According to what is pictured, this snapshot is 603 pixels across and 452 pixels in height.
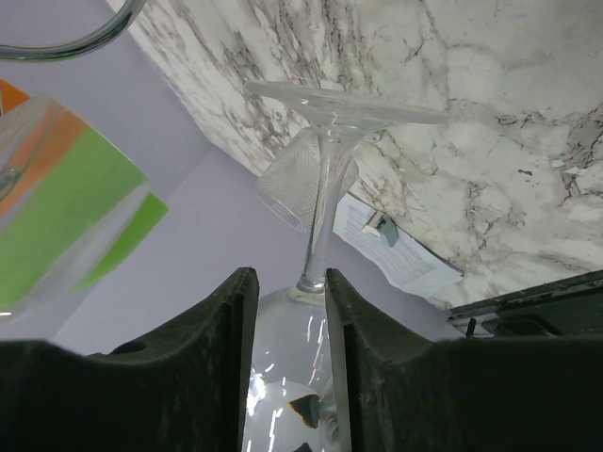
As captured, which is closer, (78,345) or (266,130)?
(266,130)

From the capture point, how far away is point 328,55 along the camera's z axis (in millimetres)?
292

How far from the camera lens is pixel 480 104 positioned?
22.5 centimetres

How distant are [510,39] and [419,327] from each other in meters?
0.729

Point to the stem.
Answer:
(319, 207)

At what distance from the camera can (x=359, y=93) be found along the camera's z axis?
1.006ft

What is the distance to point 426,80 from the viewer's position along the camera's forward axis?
241 millimetres

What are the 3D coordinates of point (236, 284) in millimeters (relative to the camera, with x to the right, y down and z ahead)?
(-22, 18, 121)

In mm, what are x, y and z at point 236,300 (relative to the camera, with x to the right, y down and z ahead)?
(-20, 21, 106)

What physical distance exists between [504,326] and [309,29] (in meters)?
0.484

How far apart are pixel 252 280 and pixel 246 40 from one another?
312 mm

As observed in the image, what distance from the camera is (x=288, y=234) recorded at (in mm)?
922

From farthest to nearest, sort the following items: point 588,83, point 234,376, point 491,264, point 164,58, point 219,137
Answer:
point 219,137, point 164,58, point 491,264, point 588,83, point 234,376

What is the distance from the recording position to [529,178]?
9.89 inches

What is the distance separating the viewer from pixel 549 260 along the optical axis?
1.058 feet

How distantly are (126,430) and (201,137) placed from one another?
38.55 inches

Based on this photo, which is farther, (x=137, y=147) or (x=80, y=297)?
(x=80, y=297)

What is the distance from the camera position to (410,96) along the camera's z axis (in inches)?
10.47
